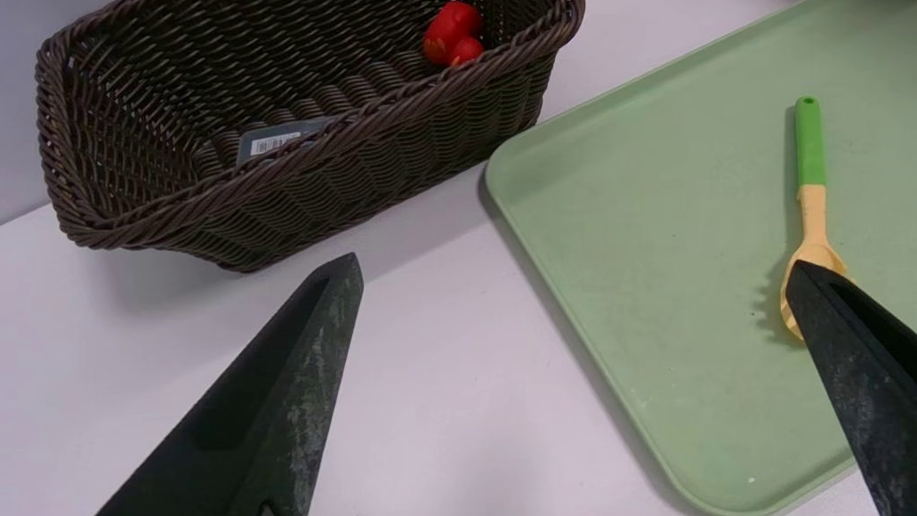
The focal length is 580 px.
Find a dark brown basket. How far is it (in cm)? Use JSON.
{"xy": [230, 52], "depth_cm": 39.9}
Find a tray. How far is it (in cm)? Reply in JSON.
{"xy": [641, 189], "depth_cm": 35.8}
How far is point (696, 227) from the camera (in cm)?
33.7
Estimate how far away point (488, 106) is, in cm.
33.3
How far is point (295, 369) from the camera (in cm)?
8.7
